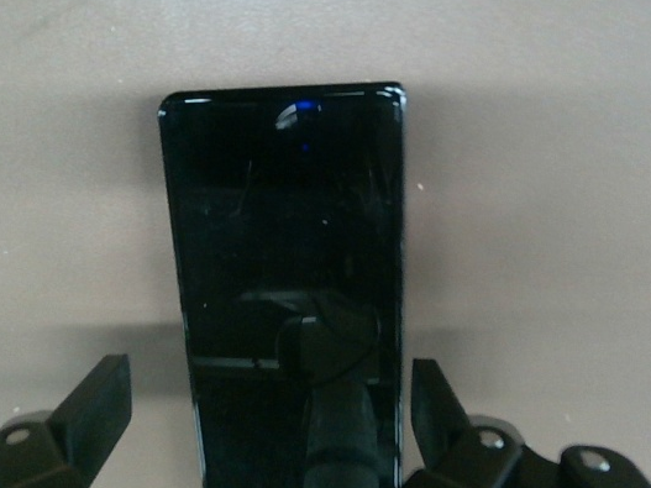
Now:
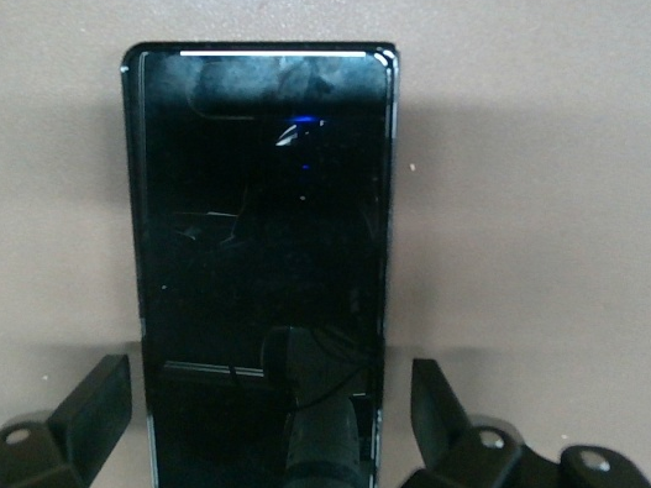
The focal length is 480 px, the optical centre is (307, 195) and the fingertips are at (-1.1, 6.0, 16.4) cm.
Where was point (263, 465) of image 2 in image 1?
[289, 450]
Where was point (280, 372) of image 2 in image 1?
[295, 364]
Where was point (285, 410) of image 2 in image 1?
[304, 396]
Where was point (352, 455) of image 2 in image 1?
[370, 439]
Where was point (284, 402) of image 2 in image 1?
[302, 390]
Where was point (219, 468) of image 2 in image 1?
[254, 457]
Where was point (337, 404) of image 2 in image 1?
[352, 391]
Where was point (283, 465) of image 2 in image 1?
[304, 452]
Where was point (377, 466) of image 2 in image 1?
[400, 448]
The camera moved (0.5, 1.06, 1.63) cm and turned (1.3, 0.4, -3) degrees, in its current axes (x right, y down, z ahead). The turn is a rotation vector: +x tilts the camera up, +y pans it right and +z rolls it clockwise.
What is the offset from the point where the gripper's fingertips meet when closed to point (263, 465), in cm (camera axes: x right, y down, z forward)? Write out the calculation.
Same point in image 1: (289, 450)
Lens distortion: small
Corrected for the turn = (289, 450) rotated by (-1.3, -0.4, 3) degrees = (272, 463)
Disparity in x = 272 - 263 = 9 px, too small to triangulate
Depth ≈ 14.8 cm
Right of the camera = (x - centre x) * depth / focal length = (263 - 307) * 14.8 / 480 = -1.4 cm
Down from the camera = (y - centre y) * depth / focal length = (465 - 195) * 14.8 / 480 = 8.3 cm
From the fingertips = (right, down, depth) - fingertips = (-1.4, 8.3, 14.8) - (-1.1, 6.0, 16.4) = (-0.3, 2.3, -1.6) cm
Would closing now pinch that exact spot? no
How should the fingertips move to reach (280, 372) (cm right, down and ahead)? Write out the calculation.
Same point in image 1: (295, 364)
Lens distortion: small
Corrected for the turn = (295, 364) rotated by (-1.3, -0.4, 3) degrees = (282, 375)
Disparity in y = 375 - 372 = 3 px, too small to triangulate
Depth ≈ 14.2 cm
Right of the camera = (x - centre x) * depth / focal length = (280 - 307) * 14.2 / 480 = -0.8 cm
Down from the camera = (y - centre y) * depth / focal length = (372 - 195) * 14.2 / 480 = 5.2 cm
From the fingertips = (right, down, depth) - fingertips = (-0.8, 5.2, 14.2) - (-1.1, 6.0, 16.4) = (0.3, -0.8, -2.2) cm
Would closing now pinch that exact spot? yes
